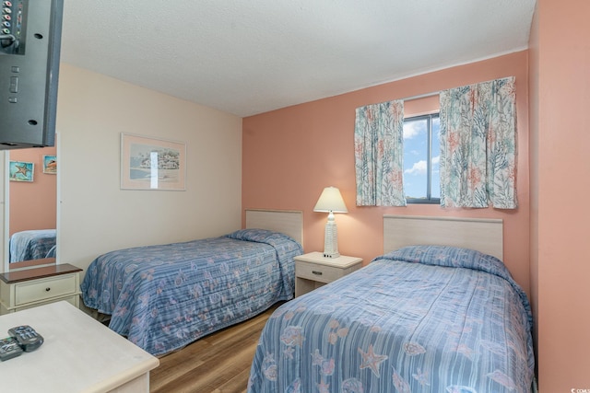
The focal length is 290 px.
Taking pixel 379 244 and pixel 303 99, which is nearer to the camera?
pixel 379 244

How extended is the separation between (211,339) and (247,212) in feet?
6.58

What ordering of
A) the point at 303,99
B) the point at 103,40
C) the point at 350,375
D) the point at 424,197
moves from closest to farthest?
the point at 350,375 < the point at 103,40 < the point at 424,197 < the point at 303,99

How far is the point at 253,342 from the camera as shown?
2.51 meters

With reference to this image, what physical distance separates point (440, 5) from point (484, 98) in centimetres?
99

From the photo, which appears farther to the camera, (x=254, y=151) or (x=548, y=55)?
(x=254, y=151)

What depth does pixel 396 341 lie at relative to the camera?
1.19 meters

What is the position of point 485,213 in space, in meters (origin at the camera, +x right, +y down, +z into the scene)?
(1.63, 0.14, 2.48)

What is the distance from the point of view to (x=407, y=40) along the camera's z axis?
7.34 feet

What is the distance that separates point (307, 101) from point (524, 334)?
3065mm

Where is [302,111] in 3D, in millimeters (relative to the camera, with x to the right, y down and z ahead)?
(100, -1085, 3721)

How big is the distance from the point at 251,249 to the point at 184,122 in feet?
6.01

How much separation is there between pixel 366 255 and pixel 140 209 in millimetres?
2535

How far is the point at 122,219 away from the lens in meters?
3.07

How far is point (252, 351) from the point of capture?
2.38 m

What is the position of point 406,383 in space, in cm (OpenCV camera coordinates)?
(42, 71, 110)

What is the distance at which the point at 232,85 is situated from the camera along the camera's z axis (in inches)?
123

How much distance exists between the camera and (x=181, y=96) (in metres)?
3.49

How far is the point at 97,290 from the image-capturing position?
2592 millimetres

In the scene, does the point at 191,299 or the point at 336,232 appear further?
the point at 336,232

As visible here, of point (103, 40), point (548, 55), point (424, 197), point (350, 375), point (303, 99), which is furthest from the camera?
point (303, 99)

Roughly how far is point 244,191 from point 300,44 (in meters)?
2.48

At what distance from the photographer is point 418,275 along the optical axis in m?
2.07
